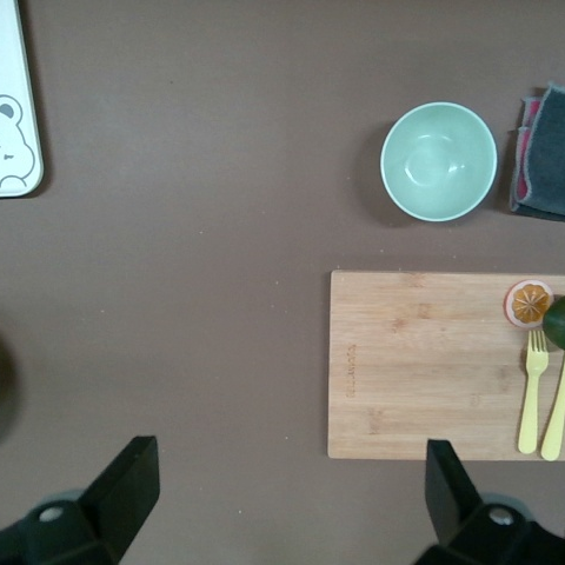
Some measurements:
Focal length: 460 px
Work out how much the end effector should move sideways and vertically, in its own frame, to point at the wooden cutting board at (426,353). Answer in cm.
13.4 cm right and 6.7 cm down
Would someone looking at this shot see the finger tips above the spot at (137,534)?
yes
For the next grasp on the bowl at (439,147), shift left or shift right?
right
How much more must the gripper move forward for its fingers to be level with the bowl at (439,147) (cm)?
35.5 cm
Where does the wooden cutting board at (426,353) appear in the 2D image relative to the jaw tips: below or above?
above
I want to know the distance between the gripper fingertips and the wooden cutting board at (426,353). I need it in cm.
40.4 cm
